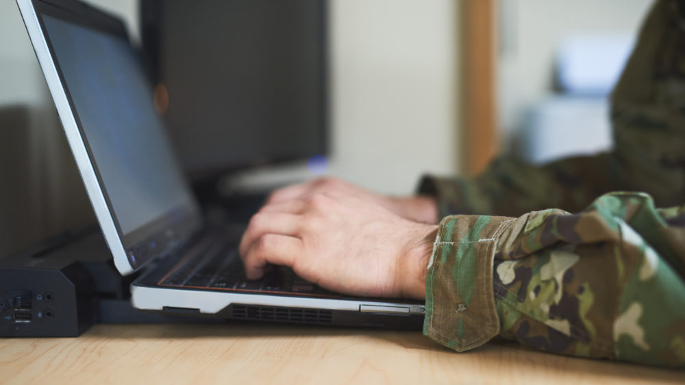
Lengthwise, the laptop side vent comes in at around 7.2 cm.
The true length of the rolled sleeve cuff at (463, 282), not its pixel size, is 9.4 cm.
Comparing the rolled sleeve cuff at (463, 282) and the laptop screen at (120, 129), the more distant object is the laptop screen.
